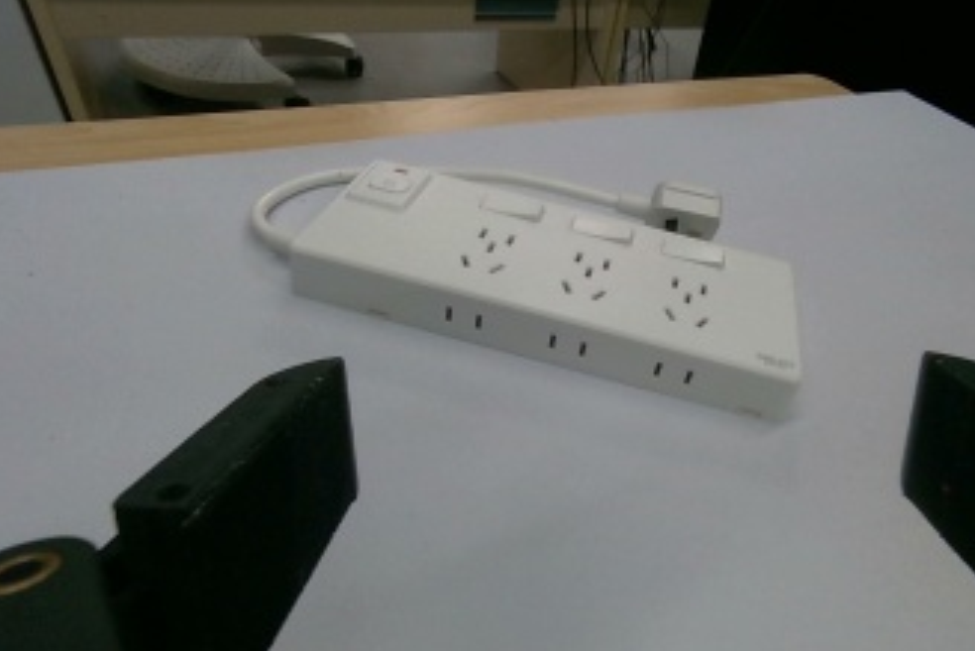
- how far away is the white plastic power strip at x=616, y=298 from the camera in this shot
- about 26.9 centimetres
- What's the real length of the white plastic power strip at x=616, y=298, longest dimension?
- about 21.1 centimetres
